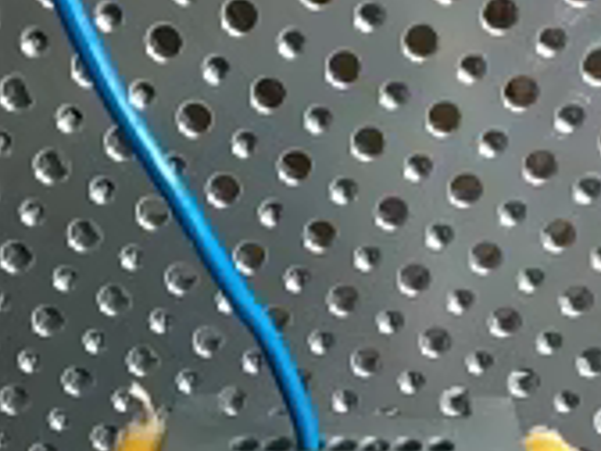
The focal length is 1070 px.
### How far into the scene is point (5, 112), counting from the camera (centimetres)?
28.0 centimetres or so.

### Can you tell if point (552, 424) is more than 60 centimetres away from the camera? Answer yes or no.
no

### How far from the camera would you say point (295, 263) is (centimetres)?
It's 29.1 centimetres away.

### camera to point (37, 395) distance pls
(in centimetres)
I'd estimate 30.9 centimetres.

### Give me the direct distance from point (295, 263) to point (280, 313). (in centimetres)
~1.7 centimetres

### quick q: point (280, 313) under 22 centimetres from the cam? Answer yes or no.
no

